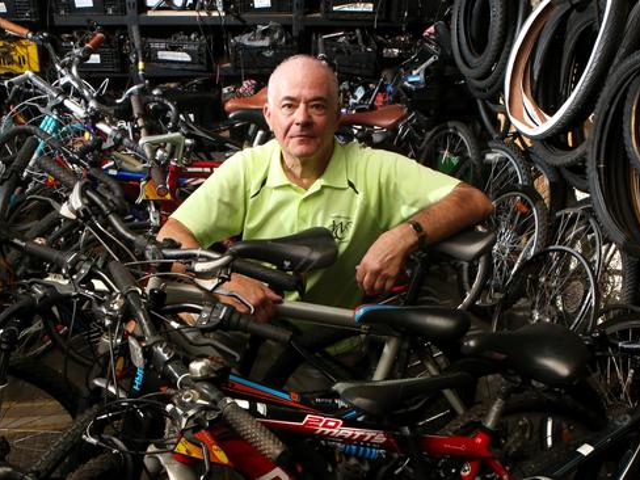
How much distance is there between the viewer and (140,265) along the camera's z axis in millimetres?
1383

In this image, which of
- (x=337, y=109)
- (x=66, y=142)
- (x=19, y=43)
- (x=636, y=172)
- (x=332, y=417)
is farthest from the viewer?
(x=19, y=43)

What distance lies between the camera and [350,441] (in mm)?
1386

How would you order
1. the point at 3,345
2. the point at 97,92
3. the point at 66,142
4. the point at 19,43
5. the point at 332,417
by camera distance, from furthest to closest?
1. the point at 19,43
2. the point at 97,92
3. the point at 66,142
4. the point at 332,417
5. the point at 3,345

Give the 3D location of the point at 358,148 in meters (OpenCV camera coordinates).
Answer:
(0.13, -0.32, 2.00)

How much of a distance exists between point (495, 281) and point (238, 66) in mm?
3173

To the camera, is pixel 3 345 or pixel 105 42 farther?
pixel 105 42

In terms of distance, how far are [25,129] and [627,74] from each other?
7.72 feet

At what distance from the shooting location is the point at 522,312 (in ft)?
10.2

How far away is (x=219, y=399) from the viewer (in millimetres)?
993

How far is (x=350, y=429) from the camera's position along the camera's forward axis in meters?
1.37

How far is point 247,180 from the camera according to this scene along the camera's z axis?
1.95 meters

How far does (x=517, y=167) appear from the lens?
3.31 metres

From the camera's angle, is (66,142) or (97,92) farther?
(97,92)

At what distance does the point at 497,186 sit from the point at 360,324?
2469 millimetres

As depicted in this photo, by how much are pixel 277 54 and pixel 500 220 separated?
2.72 meters

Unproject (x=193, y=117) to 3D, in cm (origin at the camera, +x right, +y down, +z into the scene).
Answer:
(-109, -105, 496)

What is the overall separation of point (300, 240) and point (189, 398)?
1.31 feet

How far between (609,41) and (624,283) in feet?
3.35

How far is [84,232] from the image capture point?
240cm

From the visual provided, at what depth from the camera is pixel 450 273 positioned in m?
3.46

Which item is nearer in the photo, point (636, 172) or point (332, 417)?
point (332, 417)

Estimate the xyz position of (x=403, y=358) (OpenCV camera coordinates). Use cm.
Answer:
(24, 34, 166)
